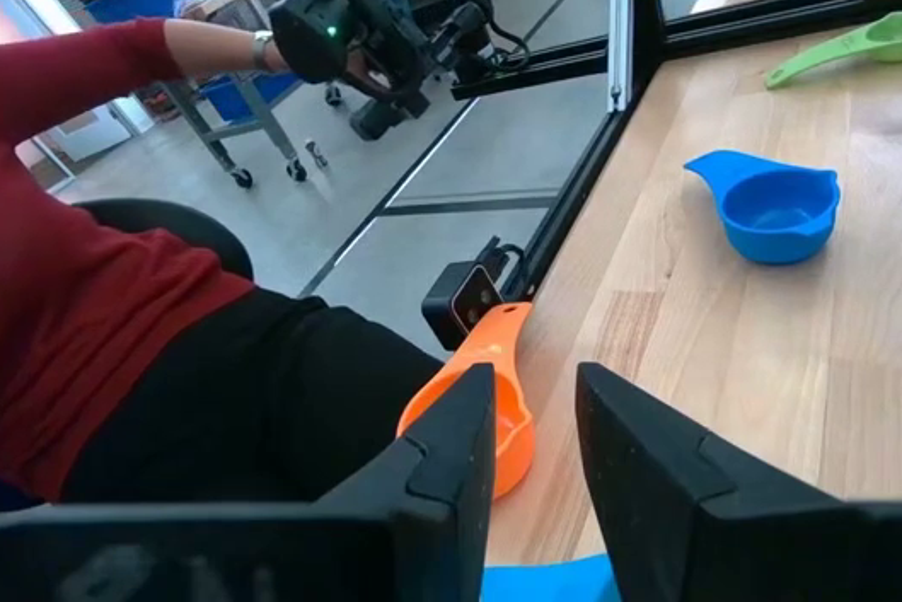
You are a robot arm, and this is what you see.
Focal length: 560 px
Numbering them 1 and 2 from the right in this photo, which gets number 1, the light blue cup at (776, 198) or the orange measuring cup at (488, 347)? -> the light blue cup
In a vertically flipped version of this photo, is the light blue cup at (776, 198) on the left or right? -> right
